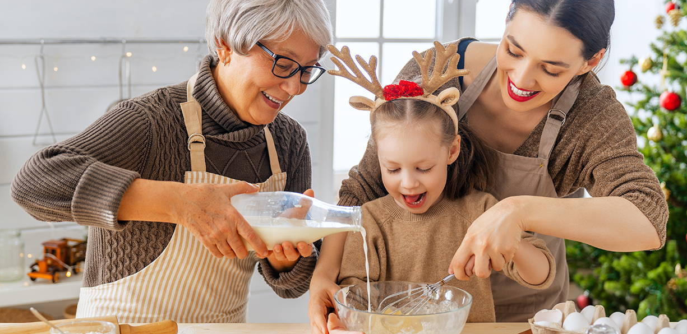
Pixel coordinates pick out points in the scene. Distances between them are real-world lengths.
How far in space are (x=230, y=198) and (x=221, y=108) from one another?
35 centimetres

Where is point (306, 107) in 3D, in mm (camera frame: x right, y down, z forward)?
(-192, -309, 3099)

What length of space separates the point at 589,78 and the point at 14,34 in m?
2.26

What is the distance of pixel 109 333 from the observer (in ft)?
3.40

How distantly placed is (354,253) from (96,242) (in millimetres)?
650

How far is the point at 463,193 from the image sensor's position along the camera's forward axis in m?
1.57

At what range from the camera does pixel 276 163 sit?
1.61 meters

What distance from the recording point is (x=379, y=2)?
3277 millimetres

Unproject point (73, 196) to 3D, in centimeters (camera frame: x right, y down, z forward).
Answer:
(-53, 6, 118)

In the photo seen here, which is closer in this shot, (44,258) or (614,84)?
(44,258)

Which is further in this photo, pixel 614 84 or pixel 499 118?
pixel 614 84

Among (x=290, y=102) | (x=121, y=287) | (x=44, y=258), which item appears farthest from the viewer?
(x=290, y=102)

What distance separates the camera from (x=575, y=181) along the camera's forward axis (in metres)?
1.56

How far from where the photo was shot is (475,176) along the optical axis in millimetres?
1561

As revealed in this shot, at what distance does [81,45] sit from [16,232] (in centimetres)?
84

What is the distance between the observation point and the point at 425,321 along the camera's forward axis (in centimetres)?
113

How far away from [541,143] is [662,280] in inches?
59.0

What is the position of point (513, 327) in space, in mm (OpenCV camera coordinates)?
(384, 363, 1367)

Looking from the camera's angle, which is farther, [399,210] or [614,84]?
[614,84]

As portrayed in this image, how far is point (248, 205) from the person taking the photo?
122 centimetres

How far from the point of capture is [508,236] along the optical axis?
1225 millimetres

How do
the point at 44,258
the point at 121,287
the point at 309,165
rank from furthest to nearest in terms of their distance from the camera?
the point at 44,258 > the point at 309,165 > the point at 121,287

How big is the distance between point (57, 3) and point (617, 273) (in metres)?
2.83
